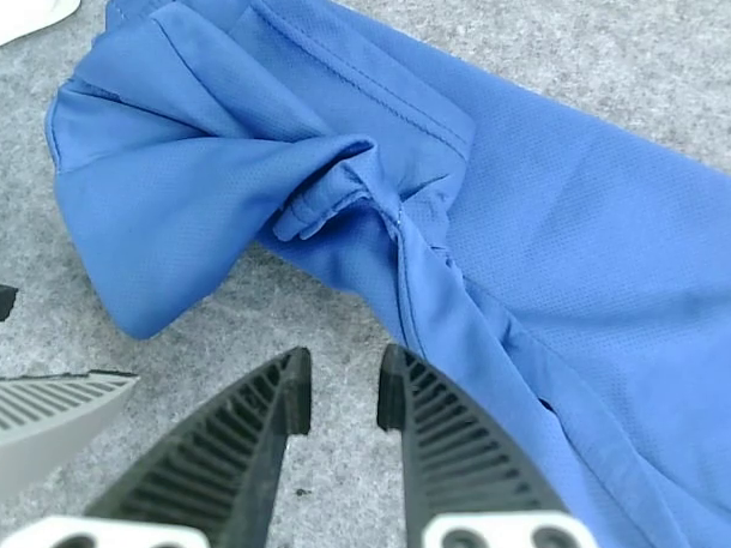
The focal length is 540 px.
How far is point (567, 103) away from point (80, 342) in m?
0.200

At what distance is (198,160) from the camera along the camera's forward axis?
0.151 m

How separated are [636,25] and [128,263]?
0.209m

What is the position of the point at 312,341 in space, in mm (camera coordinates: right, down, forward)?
(-19, 23, 190)

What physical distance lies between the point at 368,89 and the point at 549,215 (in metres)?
0.080

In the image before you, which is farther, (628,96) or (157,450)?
(628,96)

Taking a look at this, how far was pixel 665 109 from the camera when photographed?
0.685 feet

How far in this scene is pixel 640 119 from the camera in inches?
8.13

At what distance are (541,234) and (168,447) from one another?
143mm

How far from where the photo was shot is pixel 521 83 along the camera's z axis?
0.212 meters

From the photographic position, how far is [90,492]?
0.183 meters

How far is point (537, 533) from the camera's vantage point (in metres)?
0.075

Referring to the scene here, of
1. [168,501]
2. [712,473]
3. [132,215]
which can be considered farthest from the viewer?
[712,473]

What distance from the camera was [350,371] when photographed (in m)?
0.188

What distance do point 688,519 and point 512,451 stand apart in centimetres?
11.1

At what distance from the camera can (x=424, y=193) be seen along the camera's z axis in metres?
0.183

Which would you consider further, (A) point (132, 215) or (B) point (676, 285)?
(B) point (676, 285)

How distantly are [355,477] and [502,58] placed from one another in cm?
16.7

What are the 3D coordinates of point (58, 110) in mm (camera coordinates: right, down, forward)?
(-97, -51, 171)

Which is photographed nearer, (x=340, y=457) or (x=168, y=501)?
(x=168, y=501)

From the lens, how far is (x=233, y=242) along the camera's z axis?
0.154 m

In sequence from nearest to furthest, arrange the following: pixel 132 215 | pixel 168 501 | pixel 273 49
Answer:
pixel 168 501
pixel 132 215
pixel 273 49

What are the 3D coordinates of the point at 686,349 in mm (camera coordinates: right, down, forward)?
(103, 24, 177)
